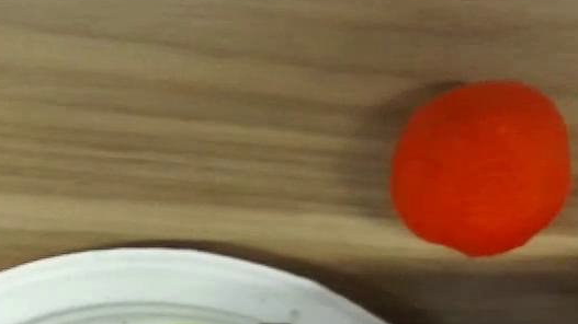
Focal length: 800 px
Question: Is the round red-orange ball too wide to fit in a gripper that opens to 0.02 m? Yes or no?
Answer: yes

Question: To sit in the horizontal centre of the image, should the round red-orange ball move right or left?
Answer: left

